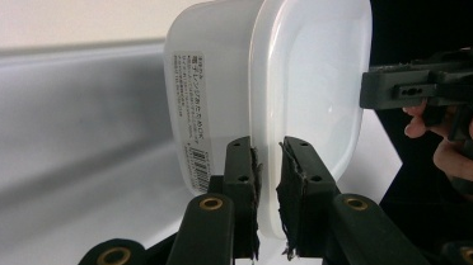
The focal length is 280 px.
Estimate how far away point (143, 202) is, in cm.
18.9
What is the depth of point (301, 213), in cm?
7.6
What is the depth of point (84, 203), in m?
0.167
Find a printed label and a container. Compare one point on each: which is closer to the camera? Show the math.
Printed label: at (188, 60), depth ≈ 13.3 cm
Container: at (266, 57), depth ≈ 9.5 cm
Compare the depths: 9.5 < 13.3
Closer to the camera: container
